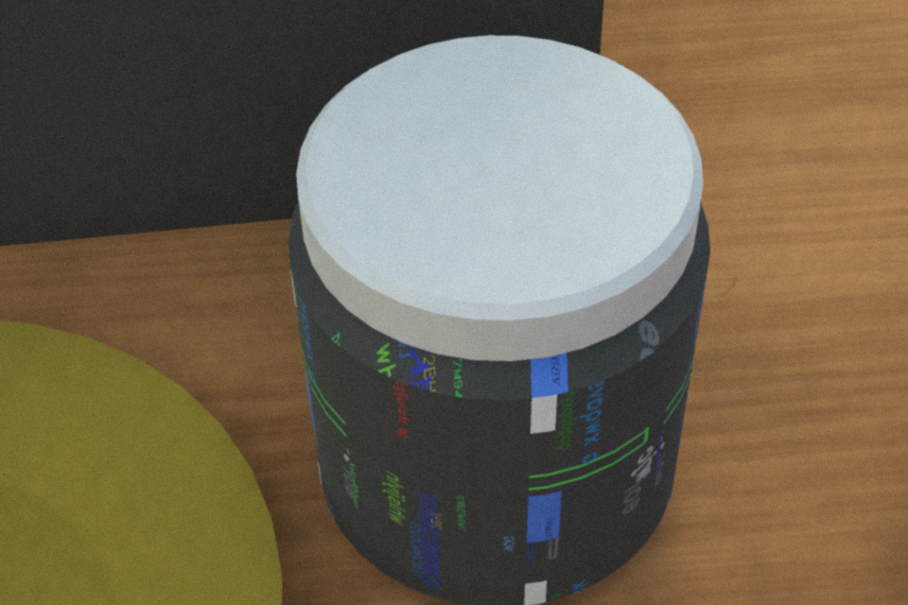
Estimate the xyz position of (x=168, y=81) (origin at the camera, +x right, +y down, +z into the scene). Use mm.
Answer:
(-69, -54, 374)

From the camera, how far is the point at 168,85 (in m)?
0.375

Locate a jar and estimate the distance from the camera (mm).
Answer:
[498, 313], 263 mm

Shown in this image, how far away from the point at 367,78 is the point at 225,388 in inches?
4.19

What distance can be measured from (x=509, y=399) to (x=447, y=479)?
0.029 meters

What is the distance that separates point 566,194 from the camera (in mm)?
280

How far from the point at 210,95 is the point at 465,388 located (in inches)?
5.45

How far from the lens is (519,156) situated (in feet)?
0.940

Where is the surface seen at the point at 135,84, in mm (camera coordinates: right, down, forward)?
(-77, -53, 374)

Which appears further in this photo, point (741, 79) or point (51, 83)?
point (741, 79)

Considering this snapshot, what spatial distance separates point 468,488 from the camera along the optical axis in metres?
0.296

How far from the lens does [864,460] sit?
1.179ft

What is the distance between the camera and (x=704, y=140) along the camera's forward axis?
1.417ft

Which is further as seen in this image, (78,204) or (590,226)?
(78,204)

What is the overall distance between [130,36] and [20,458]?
0.102m

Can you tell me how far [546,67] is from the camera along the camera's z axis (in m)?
0.303

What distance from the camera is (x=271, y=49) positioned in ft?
1.216

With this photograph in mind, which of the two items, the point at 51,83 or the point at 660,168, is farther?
the point at 51,83
